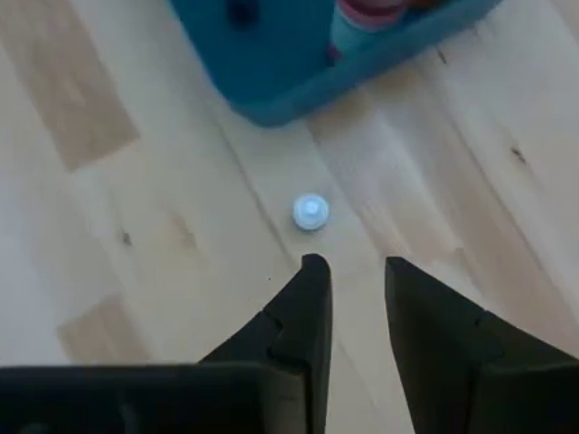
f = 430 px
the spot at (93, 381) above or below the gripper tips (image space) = below
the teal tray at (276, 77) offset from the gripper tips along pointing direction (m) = 0.169
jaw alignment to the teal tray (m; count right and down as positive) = -0.035, -0.034
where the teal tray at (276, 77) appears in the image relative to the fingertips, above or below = above
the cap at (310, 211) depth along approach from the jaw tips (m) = 0.093
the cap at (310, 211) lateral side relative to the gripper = left
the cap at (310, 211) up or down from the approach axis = down
